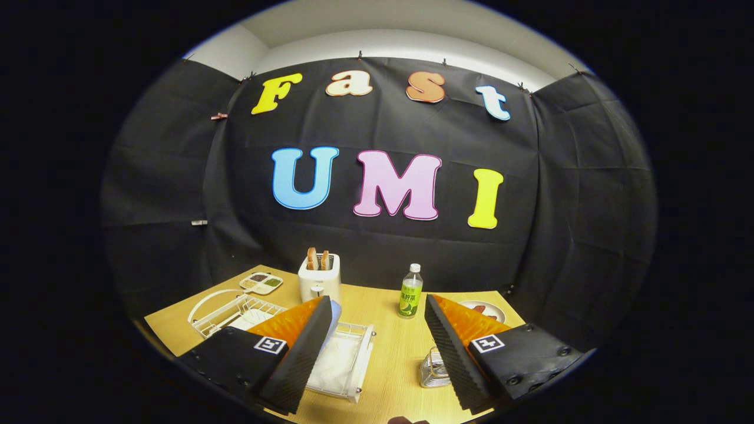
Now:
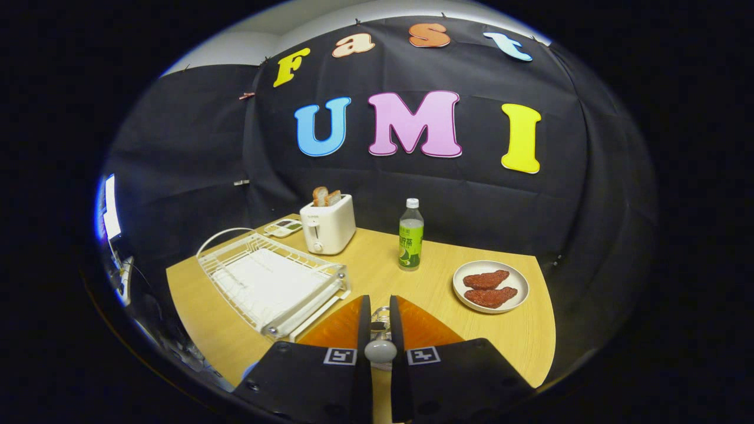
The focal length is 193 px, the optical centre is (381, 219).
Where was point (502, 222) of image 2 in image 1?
[466, 269]
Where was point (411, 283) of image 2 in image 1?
[416, 328]
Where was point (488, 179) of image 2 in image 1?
[456, 236]
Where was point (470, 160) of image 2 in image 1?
[444, 222]
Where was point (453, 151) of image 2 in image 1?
[431, 214]
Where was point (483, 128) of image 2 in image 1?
[457, 191]
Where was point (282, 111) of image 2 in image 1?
[257, 147]
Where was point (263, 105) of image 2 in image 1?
[234, 133]
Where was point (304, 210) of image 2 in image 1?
[303, 273]
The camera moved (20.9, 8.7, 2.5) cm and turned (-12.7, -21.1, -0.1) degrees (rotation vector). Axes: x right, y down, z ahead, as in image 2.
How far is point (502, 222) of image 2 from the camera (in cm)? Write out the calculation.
Same point in image 1: (466, 269)
Lens distortion: too large to triangulate
Depth by eye: about 61.4 cm
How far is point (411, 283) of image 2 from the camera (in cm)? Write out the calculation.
Same point in image 1: (416, 328)
Lens distortion: too large to triangulate
Depth by eye: about 43.9 cm
